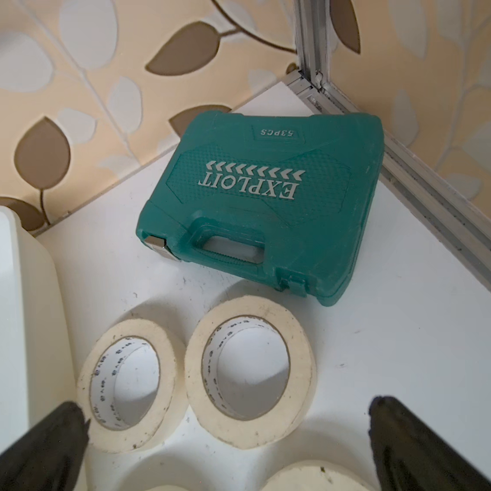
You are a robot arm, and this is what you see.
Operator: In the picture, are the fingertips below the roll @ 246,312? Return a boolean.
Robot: true
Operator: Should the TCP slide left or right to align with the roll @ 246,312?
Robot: right
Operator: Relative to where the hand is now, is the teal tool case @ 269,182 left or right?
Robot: right
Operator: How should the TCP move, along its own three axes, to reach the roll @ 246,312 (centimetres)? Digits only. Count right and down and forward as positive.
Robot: (2, 8, 16)
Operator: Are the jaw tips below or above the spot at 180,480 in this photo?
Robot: above
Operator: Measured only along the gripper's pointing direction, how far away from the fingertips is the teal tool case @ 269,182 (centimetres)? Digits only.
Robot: 24
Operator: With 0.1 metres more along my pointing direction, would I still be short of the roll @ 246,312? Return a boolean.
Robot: true
